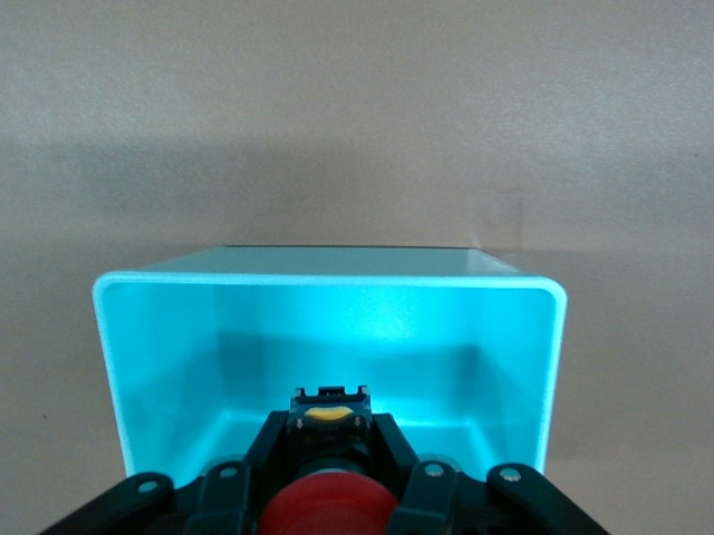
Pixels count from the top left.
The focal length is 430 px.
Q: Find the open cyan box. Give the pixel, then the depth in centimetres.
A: (x=146, y=368), 16.2 cm
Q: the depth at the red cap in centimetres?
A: 10.0 cm
